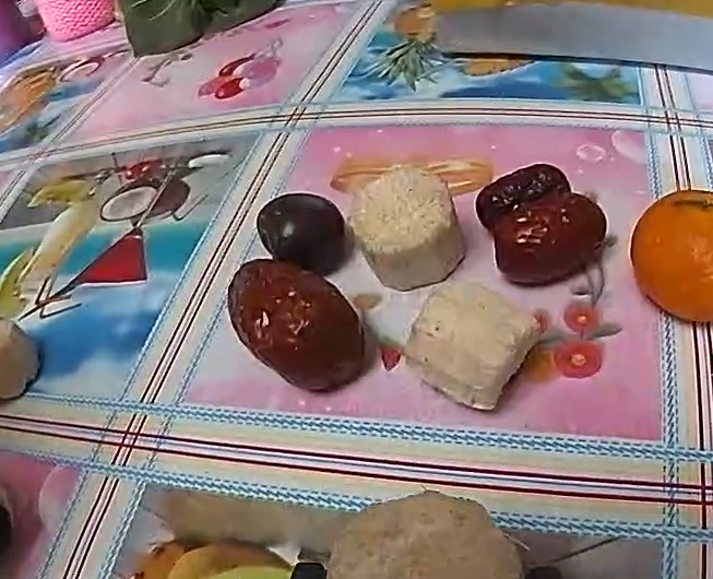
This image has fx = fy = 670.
(1) Depth-wise, how much farther is point (317, 405) than point (656, 458) in cm? Roughly is fine. Number only.
Solution: 3
(2) Depth-wise, how much farther is point (638, 161) than point (199, 506) in cm? Roughly is fine. Number only.
Solution: 6
(3) Depth-wise, how much farther is point (309, 392) than point (402, 473) in cm? Roughly is fine. Number only.
Solution: 2
(4) Tell me the distance from the viewpoint to point (36, 468). Give it in cm. Roughly is fine. Number only.
Solution: 17
(5) Roughly how far is point (199, 506) from point (638, 161) in the actual scene in cm? Roughly is fine. Number only.
Solution: 17
